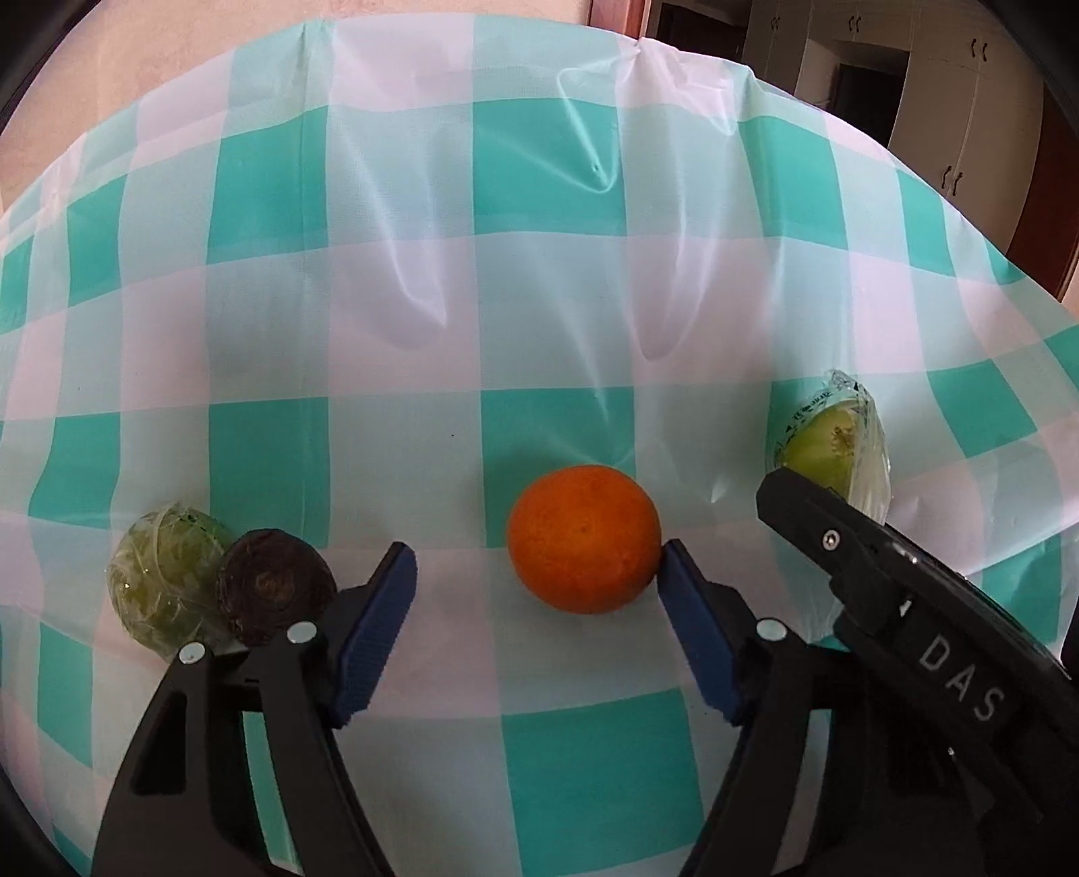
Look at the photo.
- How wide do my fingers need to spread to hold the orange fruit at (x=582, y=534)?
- 4.2cm.
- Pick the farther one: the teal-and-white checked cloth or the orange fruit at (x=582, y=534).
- The teal-and-white checked cloth.
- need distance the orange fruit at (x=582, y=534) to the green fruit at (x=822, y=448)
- 8.2cm.
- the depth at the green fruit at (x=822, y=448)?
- 11.0cm.
